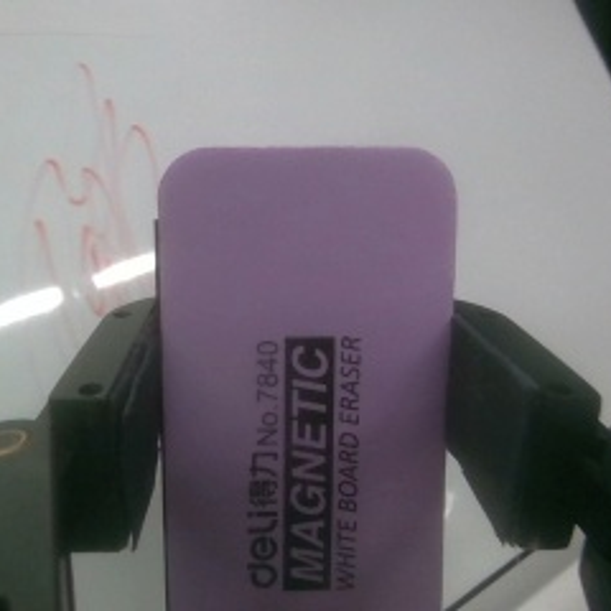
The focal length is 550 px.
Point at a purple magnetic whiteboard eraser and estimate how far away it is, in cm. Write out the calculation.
Position in the image: (309, 232)
Edges: (164, 379), (444, 379)
Size in the image = 444 - 164 = 280 px
True size ~ 4.6 cm
Depth = focal length * true size / size in the image = 550 * 4.6 / 280 = 9.0 cm
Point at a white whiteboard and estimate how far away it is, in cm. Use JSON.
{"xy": [34, 103], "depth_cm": 21.2}
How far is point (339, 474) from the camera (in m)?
0.090
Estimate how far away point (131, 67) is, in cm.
23.0
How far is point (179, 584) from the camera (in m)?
0.092
